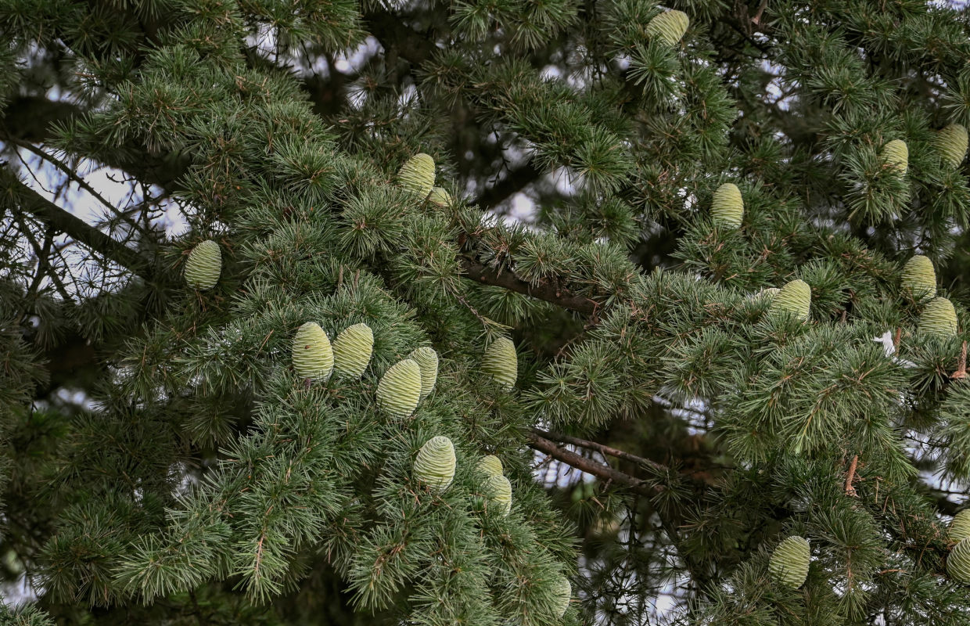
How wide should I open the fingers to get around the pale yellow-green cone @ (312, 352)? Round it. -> The pale yellow-green cone @ (312, 352) is roughly 5cm across.
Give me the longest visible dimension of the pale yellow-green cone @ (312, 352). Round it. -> In the real world, the longest dimension of the pale yellow-green cone @ (312, 352) is about 8cm.
